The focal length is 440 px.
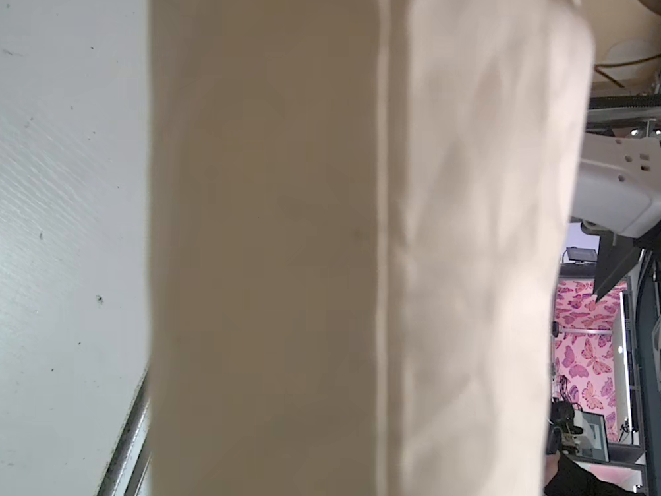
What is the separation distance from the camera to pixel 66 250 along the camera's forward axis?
255mm

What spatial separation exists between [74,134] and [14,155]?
1.31 inches

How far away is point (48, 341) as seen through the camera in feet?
0.80

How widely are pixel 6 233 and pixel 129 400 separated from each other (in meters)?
0.11

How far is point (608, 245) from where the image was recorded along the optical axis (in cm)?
33.5

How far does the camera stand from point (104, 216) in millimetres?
274

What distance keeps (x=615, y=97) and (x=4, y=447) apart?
29.17 inches

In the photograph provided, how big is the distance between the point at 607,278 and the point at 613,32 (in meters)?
0.38

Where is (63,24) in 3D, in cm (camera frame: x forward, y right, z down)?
(25.9, -13.5, -10.7)

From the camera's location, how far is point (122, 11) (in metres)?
0.29

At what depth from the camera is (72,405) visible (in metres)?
0.25

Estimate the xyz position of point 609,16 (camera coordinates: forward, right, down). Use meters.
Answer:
(0.537, 0.355, -0.274)

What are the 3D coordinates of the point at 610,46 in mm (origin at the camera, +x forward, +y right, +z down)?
(565, 377, -252)

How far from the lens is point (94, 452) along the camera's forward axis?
0.862 ft

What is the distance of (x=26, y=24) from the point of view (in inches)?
9.58

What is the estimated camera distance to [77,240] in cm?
26.0
